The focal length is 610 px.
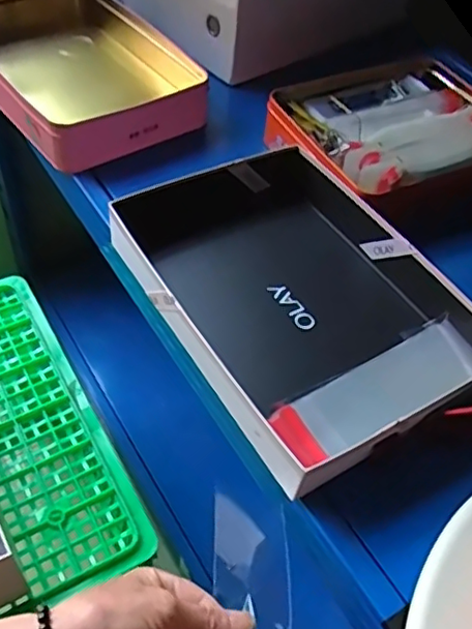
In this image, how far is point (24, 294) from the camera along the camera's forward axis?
86.9cm

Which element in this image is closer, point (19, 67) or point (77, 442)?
point (77, 442)

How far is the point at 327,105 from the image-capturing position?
2.379 ft

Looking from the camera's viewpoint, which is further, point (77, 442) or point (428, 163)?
point (77, 442)

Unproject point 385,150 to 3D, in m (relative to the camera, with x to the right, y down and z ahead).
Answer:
(0.151, -0.165, 0.631)

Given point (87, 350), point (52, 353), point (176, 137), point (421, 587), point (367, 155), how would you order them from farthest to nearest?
point (87, 350) > point (52, 353) > point (176, 137) > point (367, 155) > point (421, 587)

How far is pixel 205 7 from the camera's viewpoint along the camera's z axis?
75.7 centimetres

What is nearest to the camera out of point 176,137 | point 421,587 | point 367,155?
point 421,587

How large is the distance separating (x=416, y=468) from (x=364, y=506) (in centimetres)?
5.3

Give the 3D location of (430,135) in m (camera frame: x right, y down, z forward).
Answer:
(0.204, -0.188, 0.659)

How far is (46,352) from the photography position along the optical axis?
2.613 feet

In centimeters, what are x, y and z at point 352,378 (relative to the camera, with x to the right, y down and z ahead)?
(9.6, 5.3, 50.5)

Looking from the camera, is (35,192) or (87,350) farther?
(87,350)

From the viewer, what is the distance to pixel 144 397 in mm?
1174

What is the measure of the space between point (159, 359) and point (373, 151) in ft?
2.086

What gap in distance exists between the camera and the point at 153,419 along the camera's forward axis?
1136mm

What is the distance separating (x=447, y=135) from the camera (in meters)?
0.659

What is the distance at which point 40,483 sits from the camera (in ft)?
2.265

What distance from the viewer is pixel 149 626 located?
12.61 inches

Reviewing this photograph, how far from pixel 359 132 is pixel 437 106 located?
0.397ft

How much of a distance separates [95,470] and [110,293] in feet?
1.780

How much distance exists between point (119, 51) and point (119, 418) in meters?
0.683

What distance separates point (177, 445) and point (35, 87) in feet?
1.966
